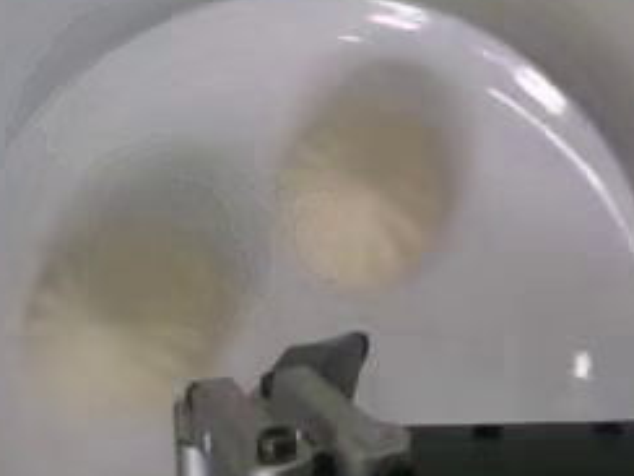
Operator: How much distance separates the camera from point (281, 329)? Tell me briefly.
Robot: The camera sees point (281, 329) at a depth of 419 mm.
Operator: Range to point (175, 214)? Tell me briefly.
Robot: The range from the camera to point (175, 214) is 414 mm.
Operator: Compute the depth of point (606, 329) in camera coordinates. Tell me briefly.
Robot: Measured from the camera, point (606, 329) is 405 mm away.
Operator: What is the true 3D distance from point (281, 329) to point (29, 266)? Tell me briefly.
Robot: From point (281, 329) to point (29, 266) it is 111 mm.
